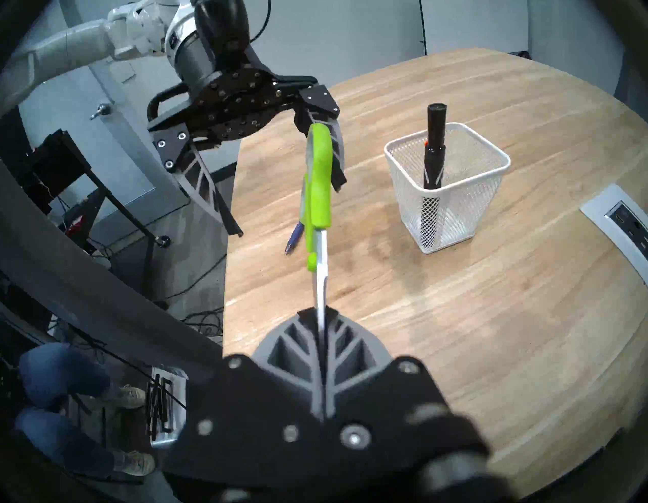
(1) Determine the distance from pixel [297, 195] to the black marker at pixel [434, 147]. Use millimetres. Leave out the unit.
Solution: 272
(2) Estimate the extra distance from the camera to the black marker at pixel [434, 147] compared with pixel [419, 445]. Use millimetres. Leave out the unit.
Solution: 152
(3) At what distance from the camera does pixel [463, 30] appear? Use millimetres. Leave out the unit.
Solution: 1527
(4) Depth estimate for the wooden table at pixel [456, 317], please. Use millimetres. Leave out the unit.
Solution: 239
